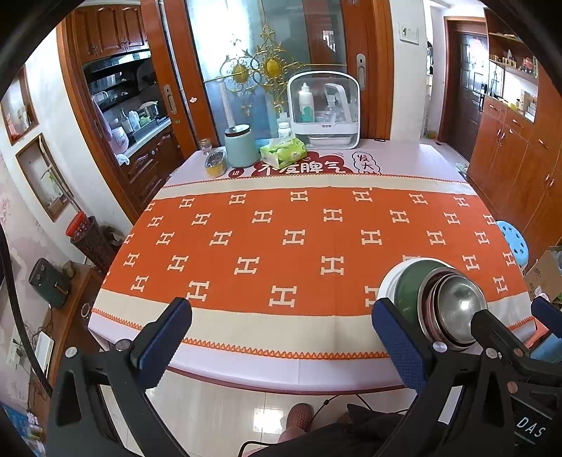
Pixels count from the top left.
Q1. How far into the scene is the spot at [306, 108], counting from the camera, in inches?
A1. Roughly 26.3 inches.

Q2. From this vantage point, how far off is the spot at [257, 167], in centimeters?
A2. Its depth is about 71.8 centimeters.

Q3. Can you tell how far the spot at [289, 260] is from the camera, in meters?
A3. 0.437 meters or so.

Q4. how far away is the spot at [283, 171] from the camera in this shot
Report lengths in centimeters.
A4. Close to 67.8 centimeters.

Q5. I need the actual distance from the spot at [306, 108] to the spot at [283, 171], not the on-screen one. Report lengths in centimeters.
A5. Looks like 26.5 centimeters.

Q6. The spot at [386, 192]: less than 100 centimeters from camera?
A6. Yes.

